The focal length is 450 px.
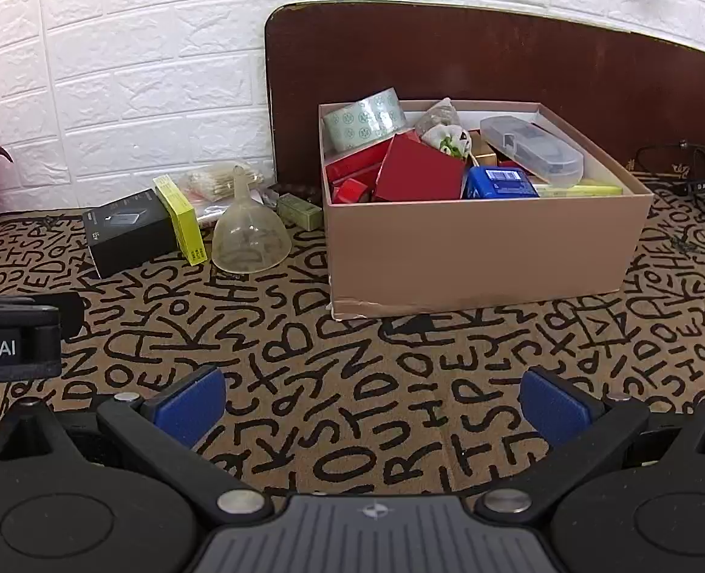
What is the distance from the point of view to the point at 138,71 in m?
0.503

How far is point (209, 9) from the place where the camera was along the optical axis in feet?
1.536

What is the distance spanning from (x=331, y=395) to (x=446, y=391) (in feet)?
0.289

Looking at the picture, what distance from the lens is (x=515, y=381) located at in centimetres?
34.2

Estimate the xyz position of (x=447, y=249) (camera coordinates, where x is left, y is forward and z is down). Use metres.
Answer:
(-0.077, 0.364, -0.030)

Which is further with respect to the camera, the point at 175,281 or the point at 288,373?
the point at 175,281

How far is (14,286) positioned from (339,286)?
0.409 m

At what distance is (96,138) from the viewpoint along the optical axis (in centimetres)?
55.1

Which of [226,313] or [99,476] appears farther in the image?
[226,313]

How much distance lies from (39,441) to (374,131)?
448 millimetres

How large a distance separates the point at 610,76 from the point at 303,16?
0.435 m

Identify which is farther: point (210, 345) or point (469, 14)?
point (469, 14)

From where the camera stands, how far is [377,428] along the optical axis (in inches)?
12.48

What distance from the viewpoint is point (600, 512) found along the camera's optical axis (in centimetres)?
5.0

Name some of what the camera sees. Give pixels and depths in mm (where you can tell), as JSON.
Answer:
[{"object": "brown board", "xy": [515, 61], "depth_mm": 517}, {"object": "small olive box", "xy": [299, 209], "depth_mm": 519}, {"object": "yellow-green box", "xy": [180, 223], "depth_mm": 443}, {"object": "tan cardboard box", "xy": [478, 256], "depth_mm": 371}, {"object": "clear funnel", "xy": [249, 237]}, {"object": "black box", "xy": [126, 231], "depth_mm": 450}]

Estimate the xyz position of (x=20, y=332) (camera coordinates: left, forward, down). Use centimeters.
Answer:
(8.7, 9.5, 1.3)

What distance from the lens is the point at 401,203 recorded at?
332 millimetres

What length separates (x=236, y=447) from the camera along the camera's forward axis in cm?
30.7
